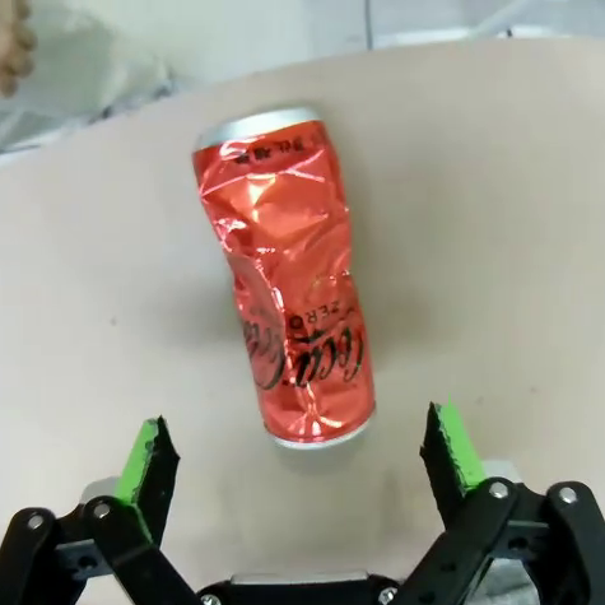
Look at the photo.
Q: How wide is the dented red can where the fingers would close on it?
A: Roughly 45 millimeters.
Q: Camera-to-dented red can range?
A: It's 157 millimeters away.
